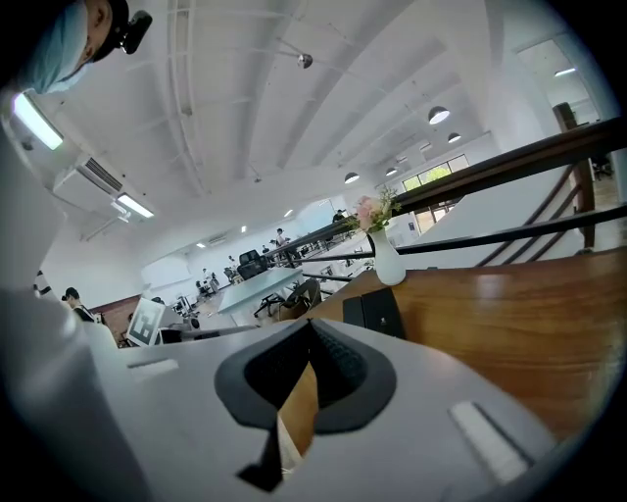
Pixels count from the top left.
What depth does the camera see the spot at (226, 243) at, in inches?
230.4 in
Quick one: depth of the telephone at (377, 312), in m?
0.335 m
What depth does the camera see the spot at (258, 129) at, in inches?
118.2 in
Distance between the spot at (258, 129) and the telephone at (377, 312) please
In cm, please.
438.7 cm
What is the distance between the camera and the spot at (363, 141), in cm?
465.8 cm
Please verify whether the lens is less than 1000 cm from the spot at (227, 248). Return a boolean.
True
